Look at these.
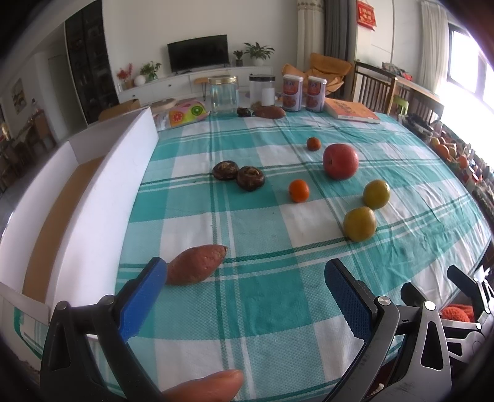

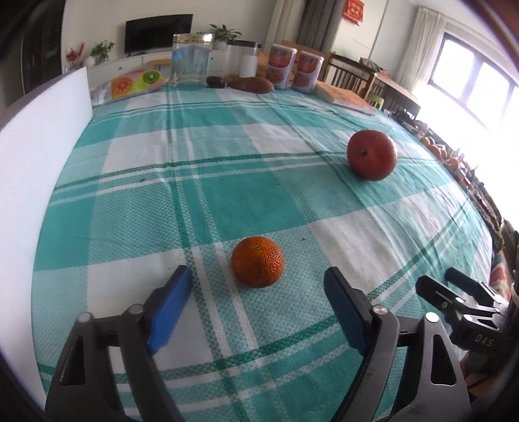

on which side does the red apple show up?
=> right
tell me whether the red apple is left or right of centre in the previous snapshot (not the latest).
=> right
